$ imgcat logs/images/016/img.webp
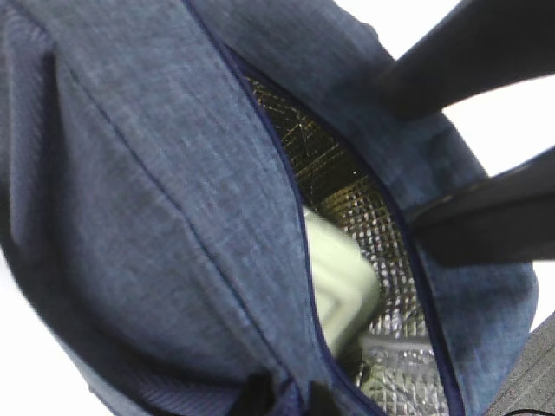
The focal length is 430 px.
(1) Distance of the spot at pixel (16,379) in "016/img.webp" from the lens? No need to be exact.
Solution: 264mm
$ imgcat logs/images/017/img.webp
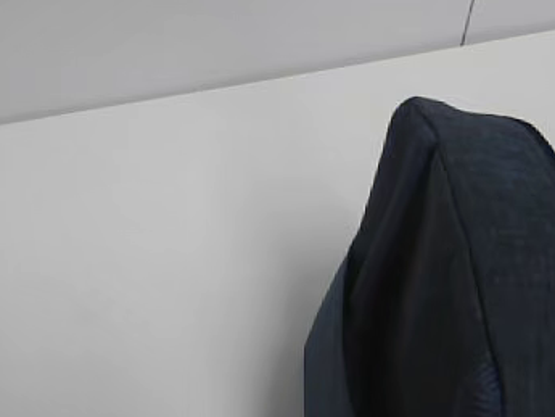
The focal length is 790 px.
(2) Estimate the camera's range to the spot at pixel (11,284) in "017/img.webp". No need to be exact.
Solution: 485mm
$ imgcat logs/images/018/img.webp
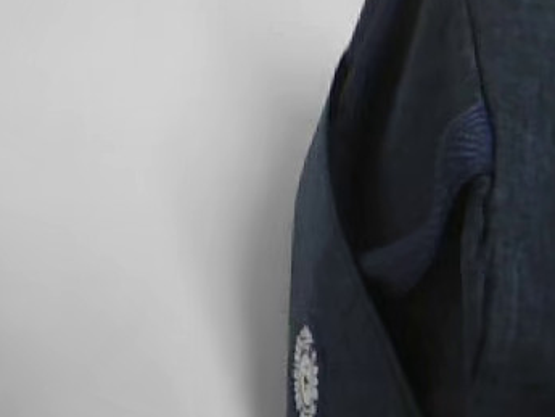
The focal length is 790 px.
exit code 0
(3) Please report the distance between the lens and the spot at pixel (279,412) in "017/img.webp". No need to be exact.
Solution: 427mm
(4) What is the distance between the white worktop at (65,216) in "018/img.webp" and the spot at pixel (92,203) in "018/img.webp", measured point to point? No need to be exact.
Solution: 15mm
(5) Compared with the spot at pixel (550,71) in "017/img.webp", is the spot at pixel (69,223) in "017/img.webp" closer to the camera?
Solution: Yes
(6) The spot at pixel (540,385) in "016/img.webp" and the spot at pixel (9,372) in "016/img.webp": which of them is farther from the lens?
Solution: The spot at pixel (540,385) in "016/img.webp"
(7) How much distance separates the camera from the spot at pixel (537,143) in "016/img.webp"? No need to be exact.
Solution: 415mm
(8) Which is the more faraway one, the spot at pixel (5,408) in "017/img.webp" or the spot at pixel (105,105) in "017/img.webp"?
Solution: The spot at pixel (105,105) in "017/img.webp"
